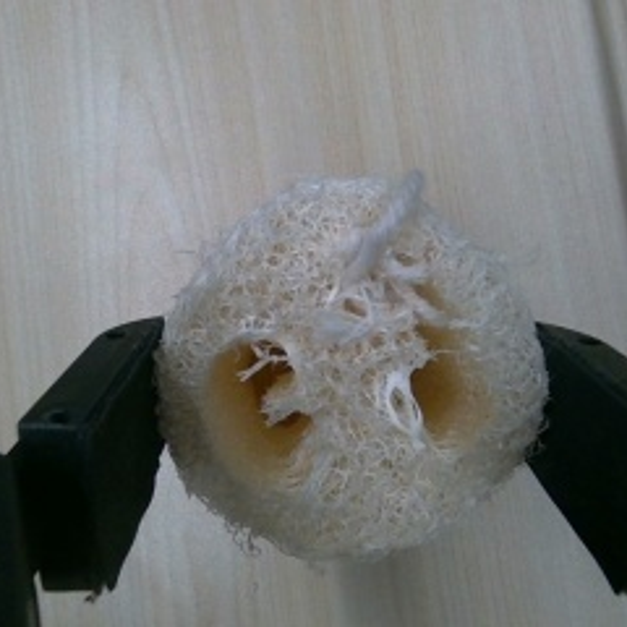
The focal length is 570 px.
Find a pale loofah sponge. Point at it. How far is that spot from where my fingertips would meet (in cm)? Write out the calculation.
Where the fingertips would meet: at (331, 346), depth ≈ 11.2 cm
Pale loofah sponge: at (351, 364), depth ≈ 7.8 cm
Ahead = object depth − fingertip depth = 7.8 − 11.2 = -3.4 cm
Right of the fingertips ≈ 0.0 cm
Down from the fingertips ≈ 0.0 cm
Total distance = √(ahead² + right² + down²) = √((-3.4)² + 0.0² + 0.0²) = 3.4 cm
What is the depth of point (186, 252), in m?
0.173
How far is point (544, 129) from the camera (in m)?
0.164
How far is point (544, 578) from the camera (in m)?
0.159
